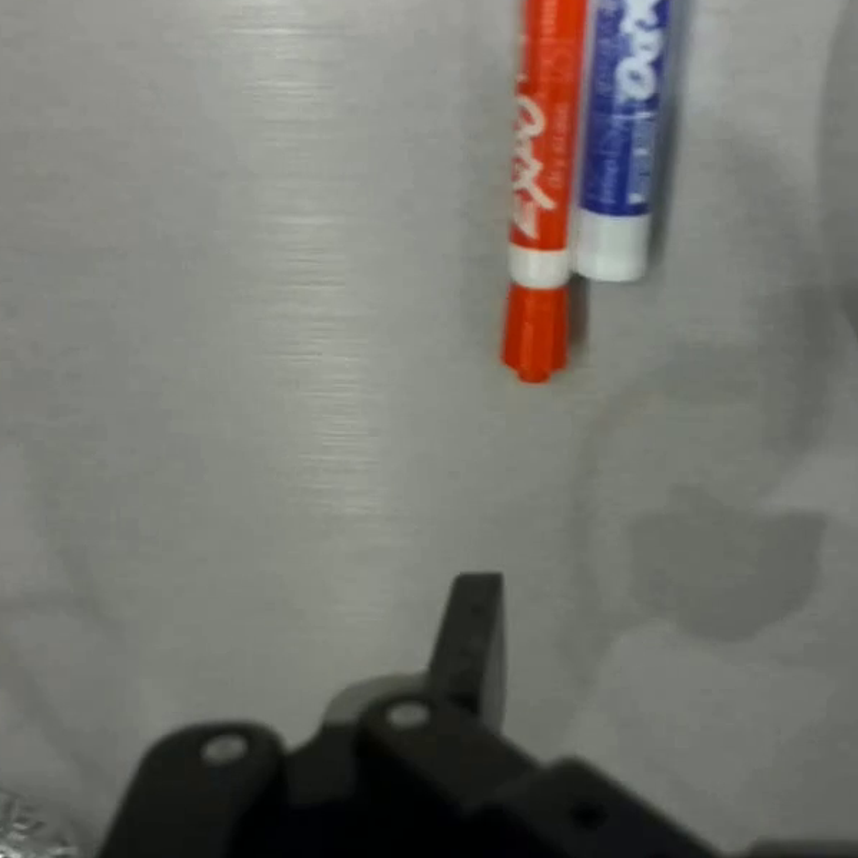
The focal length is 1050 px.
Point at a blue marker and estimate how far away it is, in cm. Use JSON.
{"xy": [635, 39], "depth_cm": 23.6}
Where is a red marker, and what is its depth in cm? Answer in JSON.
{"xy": [546, 129], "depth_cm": 24.7}
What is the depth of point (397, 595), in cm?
34.0
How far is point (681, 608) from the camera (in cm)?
33.2
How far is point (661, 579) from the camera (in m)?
0.327
